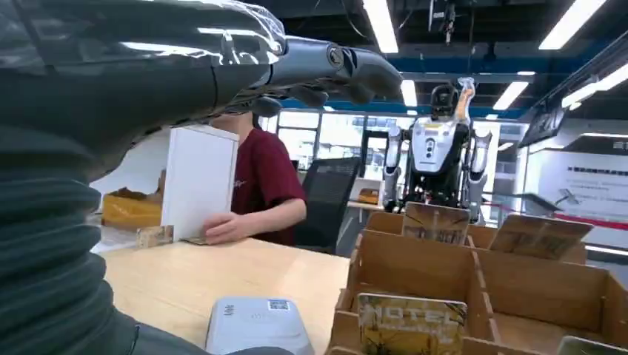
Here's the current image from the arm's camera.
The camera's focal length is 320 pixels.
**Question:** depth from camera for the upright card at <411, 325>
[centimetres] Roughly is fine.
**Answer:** The camera is 16 centimetres from the upright card at <411, 325>.

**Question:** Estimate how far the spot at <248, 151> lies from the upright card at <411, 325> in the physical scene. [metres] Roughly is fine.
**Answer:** Looks like 0.77 metres.

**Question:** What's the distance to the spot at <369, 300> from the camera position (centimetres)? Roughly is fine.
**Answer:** Maybe 16 centimetres.

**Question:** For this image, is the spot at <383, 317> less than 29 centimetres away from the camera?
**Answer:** Yes.

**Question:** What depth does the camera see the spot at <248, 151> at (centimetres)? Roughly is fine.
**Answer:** That's 88 centimetres.

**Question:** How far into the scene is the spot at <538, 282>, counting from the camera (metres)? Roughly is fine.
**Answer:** The depth is 0.25 metres.

